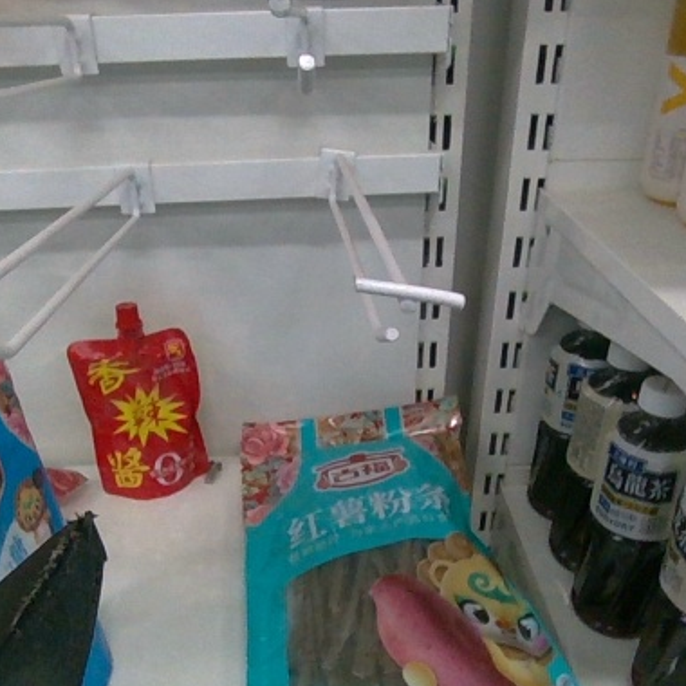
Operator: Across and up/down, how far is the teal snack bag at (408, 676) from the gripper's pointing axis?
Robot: 0.038m right and 0.285m down
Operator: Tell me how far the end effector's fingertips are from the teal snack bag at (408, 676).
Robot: about 0.350m
